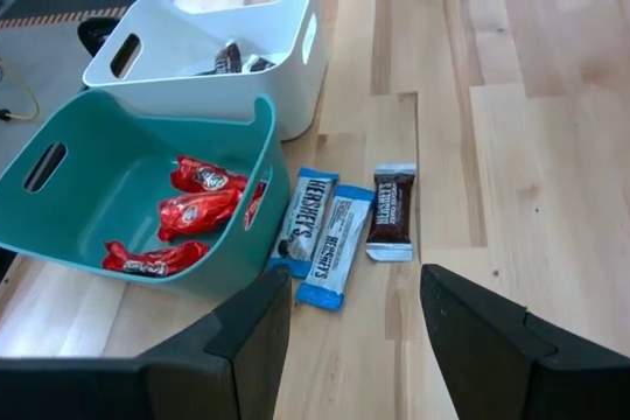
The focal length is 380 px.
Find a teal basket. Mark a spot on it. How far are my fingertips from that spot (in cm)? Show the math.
Where the fingertips would meet: at (358, 279), depth ≈ 11.0 cm
Teal basket: at (57, 204), depth ≈ 30.9 cm
Forward = object depth − fingertip depth = 30.9 − 11.0 = 19.9 cm
Right of the fingertips ≈ -22.9 cm
Down from the fingertips ≈ -2.6 cm
Distance = √(forward² + right² + down²) = √(19.9² + (-22.9)² + (-2.6)²) = 30.4 cm
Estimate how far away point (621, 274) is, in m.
0.223
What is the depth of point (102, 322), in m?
0.286
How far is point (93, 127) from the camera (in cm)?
32.4
